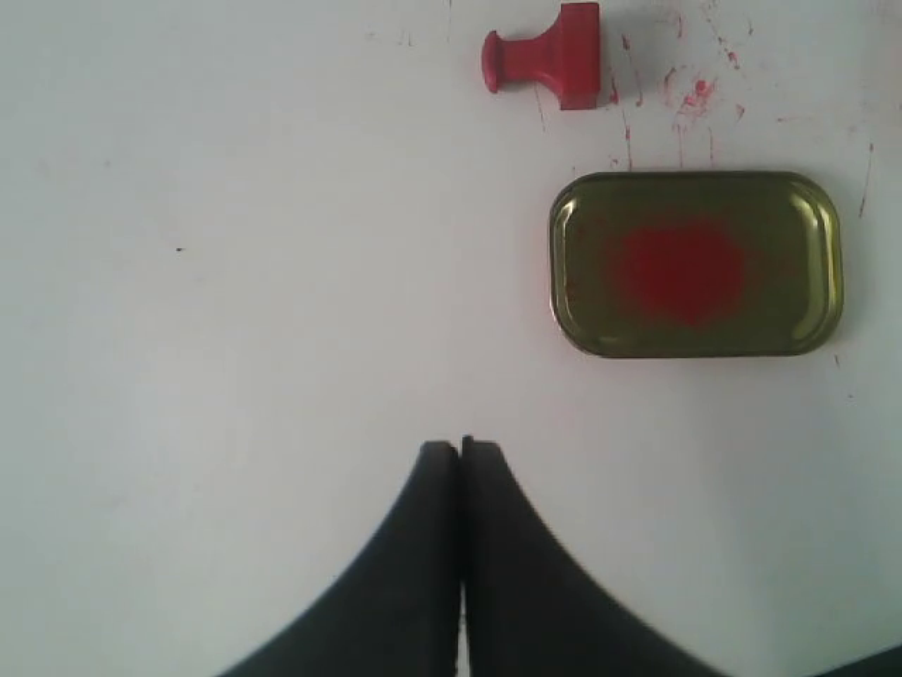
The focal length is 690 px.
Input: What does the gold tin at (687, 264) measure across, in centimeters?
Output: around 9 cm
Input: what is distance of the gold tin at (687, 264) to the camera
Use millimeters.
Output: around 323 mm
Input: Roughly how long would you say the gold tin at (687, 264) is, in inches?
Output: around 5 in
